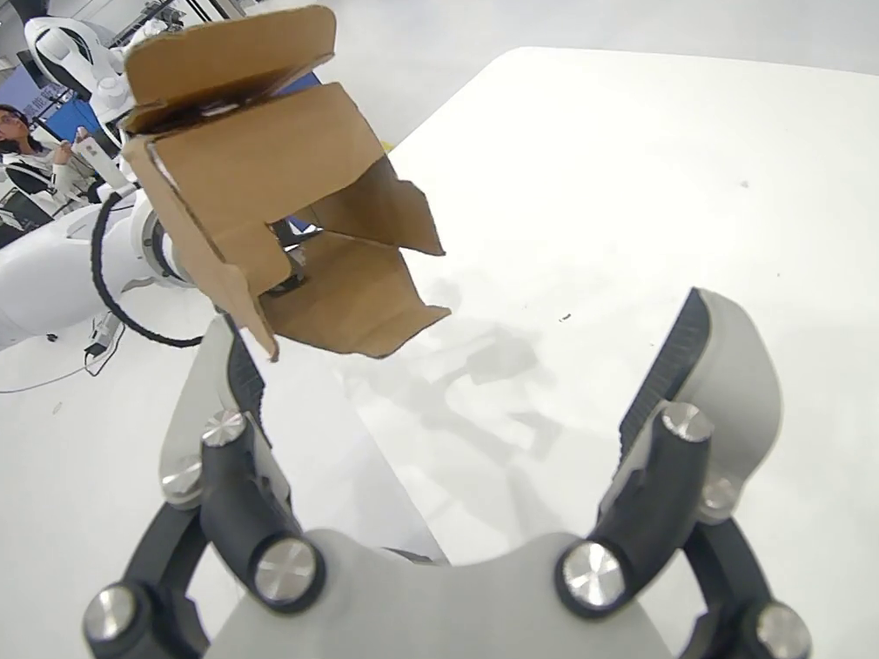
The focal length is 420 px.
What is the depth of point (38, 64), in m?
1.65
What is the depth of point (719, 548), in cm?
7.2
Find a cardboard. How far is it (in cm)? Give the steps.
Pixel: (226, 158)
Opposite edges: (199, 27), (364, 354)
Apparent span = √((364 − 199)² + (354 − 27)²) = 366 px
True span ≈ 13.5 cm
Depth = focal length × true span / apparent span = 420 × 13.5 / 366 = 15.5 cm
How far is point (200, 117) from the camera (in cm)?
15.7
